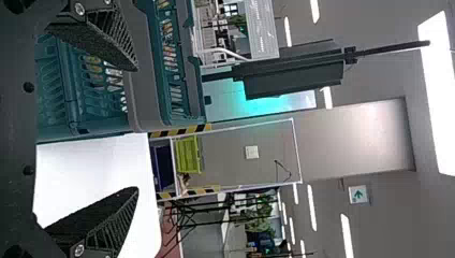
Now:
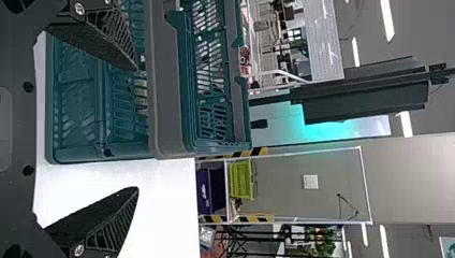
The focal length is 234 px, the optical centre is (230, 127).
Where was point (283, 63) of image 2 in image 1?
[221, 39]
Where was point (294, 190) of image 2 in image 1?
[237, 161]
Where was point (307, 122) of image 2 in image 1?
[248, 97]
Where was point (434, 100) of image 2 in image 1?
[347, 77]
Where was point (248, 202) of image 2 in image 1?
[195, 176]
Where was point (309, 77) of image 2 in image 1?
[249, 56]
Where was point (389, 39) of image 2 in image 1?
[315, 21]
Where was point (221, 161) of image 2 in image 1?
[167, 139]
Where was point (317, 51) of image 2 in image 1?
[255, 30]
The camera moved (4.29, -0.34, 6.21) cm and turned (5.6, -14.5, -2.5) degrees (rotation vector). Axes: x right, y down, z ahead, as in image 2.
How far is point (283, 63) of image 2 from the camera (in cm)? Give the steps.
Match in image 1: (221, 39)
Lens distortion: small
Without the rotation = (221, 39) rotated by (-5.6, 14.5, 2.5) degrees = (284, 64)
Parallax in x = 284 - 283 = 1 px, too small to triangulate
Estimated depth ~ 885.5 cm
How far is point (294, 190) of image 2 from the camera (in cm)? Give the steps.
Match in image 1: (237, 161)
Lens distortion: small
Without the rotation = (237, 161) rotated by (-5.6, 14.5, 2.5) degrees = (297, 188)
Parallax in x = 297 - 294 = 3 px, too small to triangulate
Estimated depth ~ 216.6 cm
